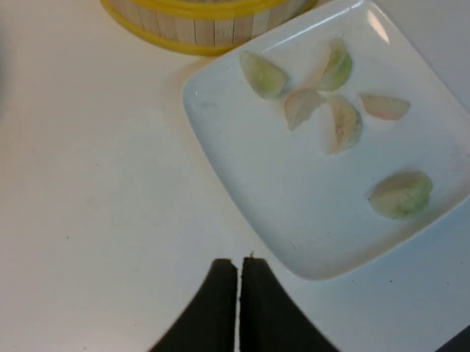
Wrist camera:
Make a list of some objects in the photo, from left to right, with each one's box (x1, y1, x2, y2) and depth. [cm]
yellow wooden basket: [101, 0, 316, 56]; 40.8 cm
green fruit wedge: [240, 51, 289, 99]; 42.3 cm
green fruit wedge: [314, 38, 353, 91]; 42.9 cm
green fruit wedge: [369, 172, 433, 219]; 39.3 cm

